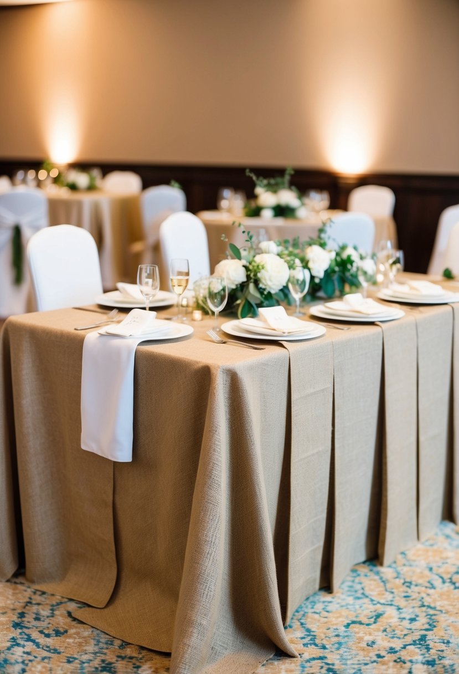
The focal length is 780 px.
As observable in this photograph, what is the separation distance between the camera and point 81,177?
6996mm

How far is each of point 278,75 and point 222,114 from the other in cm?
76

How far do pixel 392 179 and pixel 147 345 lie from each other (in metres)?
5.47

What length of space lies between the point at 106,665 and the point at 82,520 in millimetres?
470

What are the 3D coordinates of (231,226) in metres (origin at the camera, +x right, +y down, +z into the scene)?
(0.01, -0.72, 5.12)

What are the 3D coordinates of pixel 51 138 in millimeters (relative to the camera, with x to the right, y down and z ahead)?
(-2223, -2476, 9812)

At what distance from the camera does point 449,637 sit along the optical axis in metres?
2.17

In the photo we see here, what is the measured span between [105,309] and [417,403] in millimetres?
1095

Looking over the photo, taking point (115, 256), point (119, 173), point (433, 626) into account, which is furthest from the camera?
point (119, 173)

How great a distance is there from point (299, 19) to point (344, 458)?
6.14 meters

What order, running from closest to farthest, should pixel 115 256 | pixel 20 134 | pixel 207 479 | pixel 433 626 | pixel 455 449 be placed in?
pixel 207 479, pixel 433 626, pixel 455 449, pixel 115 256, pixel 20 134

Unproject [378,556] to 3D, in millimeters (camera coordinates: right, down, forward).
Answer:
(501, 736, 2637)

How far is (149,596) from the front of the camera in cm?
218

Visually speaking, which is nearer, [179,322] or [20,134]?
[179,322]

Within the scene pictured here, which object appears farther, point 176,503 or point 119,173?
point 119,173

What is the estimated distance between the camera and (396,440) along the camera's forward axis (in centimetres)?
256

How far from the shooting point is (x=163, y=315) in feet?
8.54

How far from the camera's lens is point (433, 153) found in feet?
22.5

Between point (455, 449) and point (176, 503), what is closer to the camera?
point (176, 503)

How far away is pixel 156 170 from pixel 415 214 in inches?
124

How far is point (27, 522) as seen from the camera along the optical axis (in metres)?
2.40

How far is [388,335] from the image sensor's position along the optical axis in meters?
2.44

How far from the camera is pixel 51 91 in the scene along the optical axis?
9680 mm
